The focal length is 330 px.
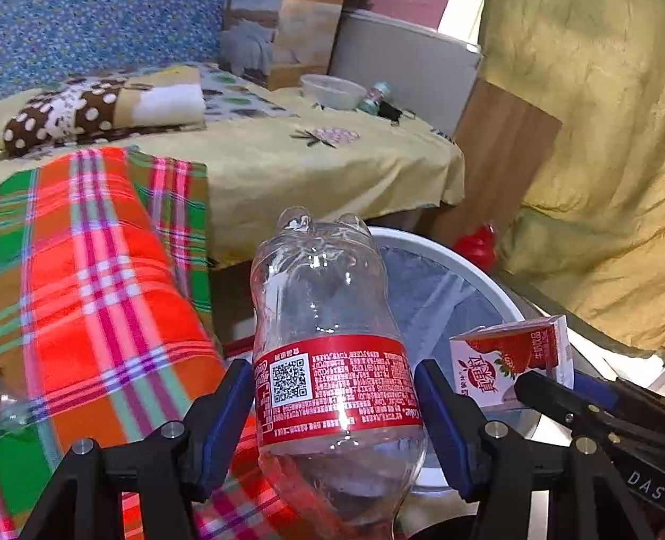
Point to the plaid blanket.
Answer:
[75,290]

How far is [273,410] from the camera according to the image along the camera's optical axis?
93 mm

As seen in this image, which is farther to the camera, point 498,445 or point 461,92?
point 461,92

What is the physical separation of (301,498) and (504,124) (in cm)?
102.5

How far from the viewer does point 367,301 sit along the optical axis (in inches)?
4.53

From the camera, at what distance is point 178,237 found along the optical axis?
38.9 centimetres

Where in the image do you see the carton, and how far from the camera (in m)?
(510,365), 0.160 m

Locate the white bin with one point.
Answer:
(451, 259)

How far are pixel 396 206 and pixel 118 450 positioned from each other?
835 mm

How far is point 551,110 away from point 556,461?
1035mm

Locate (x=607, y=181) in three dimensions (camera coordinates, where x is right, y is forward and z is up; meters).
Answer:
(0.809, 0.685, 0.271)

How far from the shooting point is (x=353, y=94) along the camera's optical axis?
3.227ft

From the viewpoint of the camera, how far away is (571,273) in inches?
33.43

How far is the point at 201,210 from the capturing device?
0.45 metres

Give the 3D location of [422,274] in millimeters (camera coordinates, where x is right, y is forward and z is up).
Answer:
(95, 338, -5)

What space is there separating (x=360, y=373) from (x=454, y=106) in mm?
1054

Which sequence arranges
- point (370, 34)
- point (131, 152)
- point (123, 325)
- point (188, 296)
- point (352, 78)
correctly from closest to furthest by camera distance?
point (123, 325), point (188, 296), point (131, 152), point (370, 34), point (352, 78)

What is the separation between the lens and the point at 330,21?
972mm

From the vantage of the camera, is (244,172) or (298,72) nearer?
(244,172)

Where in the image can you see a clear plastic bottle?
[329, 333]

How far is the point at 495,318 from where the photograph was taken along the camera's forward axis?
0.972ft
